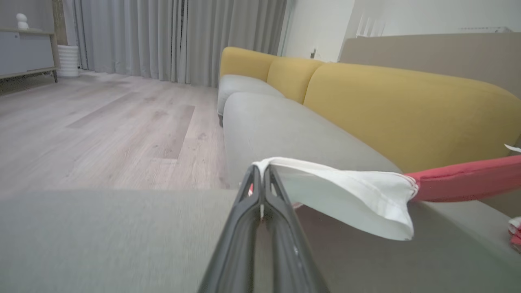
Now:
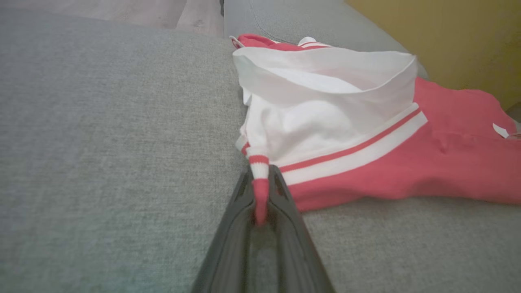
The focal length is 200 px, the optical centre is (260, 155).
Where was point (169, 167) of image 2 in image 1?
out of view
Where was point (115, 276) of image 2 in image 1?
out of view
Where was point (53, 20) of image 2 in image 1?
[117, 212]
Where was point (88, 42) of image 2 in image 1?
[149, 237]
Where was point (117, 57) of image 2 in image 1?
[173, 253]
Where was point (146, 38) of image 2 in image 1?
[186, 220]
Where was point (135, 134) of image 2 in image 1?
out of view
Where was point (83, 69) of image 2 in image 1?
[153, 273]
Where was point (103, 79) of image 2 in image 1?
[169, 281]
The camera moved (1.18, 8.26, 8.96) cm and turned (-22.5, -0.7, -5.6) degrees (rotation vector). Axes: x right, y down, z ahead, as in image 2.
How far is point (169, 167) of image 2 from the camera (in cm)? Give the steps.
Same point in image 1: out of view, so can't triangulate
Depth ≈ 9.7 cm
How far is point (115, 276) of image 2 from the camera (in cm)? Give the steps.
Same point in image 1: out of view, so can't triangulate
Depth ≈ 6.7 cm
